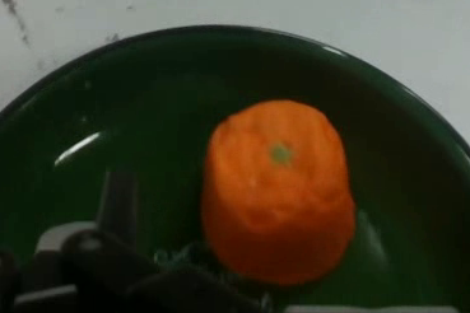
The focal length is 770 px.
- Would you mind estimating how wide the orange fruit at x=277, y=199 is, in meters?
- Maybe 0.052 m.
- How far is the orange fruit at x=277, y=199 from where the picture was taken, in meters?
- 0.262 m or so.
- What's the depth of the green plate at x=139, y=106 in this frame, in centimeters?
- That's 32.4 cm.
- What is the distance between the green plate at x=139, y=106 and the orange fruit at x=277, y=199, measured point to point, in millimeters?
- That's roughly 84 mm.
